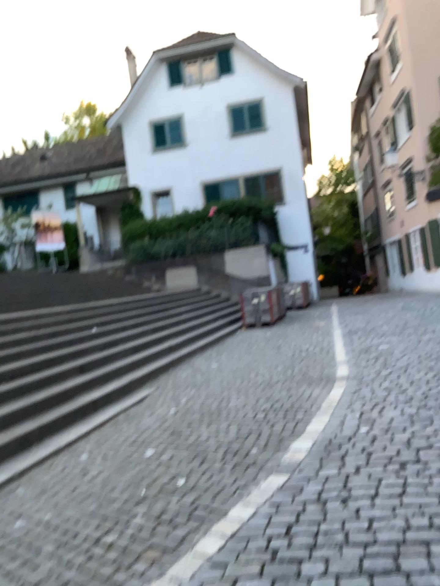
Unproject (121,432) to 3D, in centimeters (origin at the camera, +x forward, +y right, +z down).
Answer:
(468, -92, 139)

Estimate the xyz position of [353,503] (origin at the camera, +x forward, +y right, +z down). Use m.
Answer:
(2.80, 0.76, 1.23)

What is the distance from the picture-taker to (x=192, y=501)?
3154 mm

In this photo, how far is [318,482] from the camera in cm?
315

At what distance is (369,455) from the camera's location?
3.46m

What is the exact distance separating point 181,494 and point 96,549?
2.37 feet

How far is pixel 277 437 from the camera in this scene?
414 centimetres

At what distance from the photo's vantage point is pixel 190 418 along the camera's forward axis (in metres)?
4.94

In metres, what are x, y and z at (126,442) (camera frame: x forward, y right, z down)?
(4.42, -0.83, 1.39)

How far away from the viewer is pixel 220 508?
9.85ft

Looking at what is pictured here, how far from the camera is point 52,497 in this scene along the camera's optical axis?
343 cm

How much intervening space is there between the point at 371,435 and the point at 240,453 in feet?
3.34

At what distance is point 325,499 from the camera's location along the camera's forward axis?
2908mm

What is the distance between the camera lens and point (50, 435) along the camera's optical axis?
4.54 m
